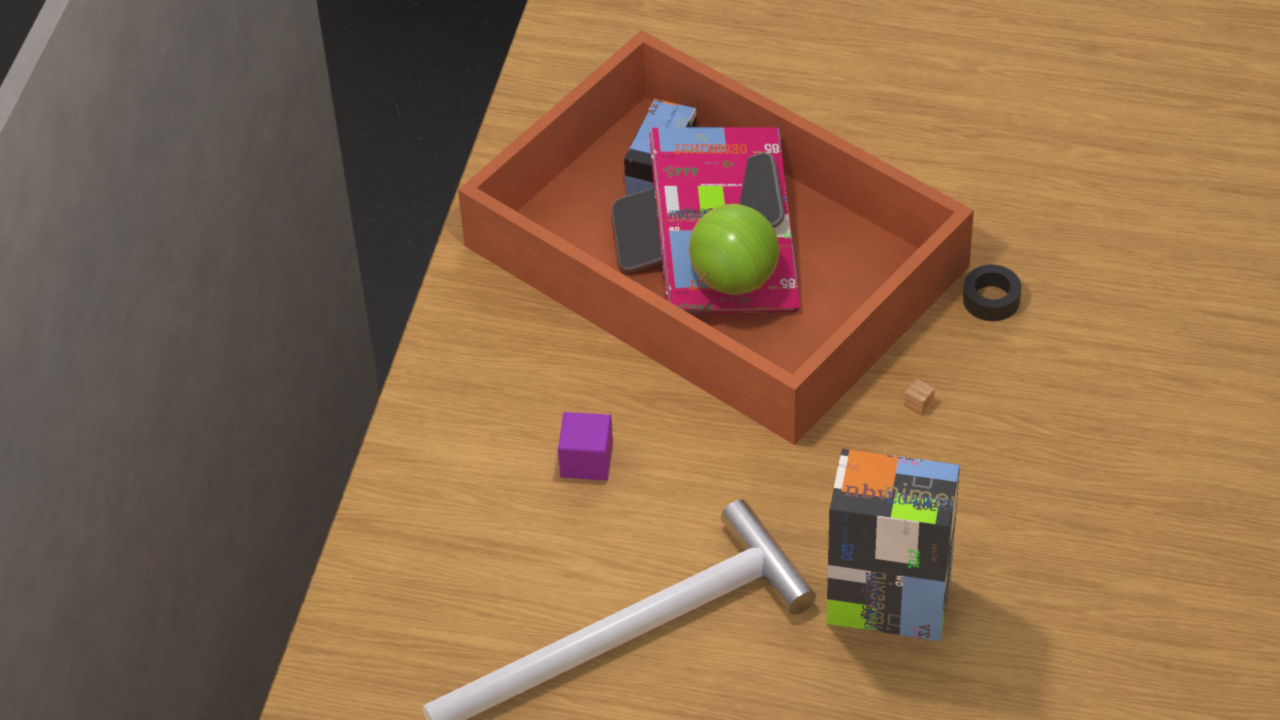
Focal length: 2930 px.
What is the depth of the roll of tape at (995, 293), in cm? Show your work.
Physical size ≈ 5.0 cm
Edge pixels: (963, 293), (1020, 293)
Apparent size = 1020 − 963 = 57 px
Depth = focal length × physical size ÷ apparent size = 2930 × 5.0 ÷ 57 = 257.0 cm
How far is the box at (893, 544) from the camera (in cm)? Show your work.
Physical size ≈ 9.7 cm
Edge pixels: (829, 536), (952, 553)
Apparent size = √((952 − 829)² + (553 − 536)²) = 124 px
Depth = focal length × physical size ÷ apparent size = 2930 × 9.7 ÷ 124 = 229.2 cm
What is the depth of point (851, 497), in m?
2.291
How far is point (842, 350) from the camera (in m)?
2.509
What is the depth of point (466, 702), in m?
2.339
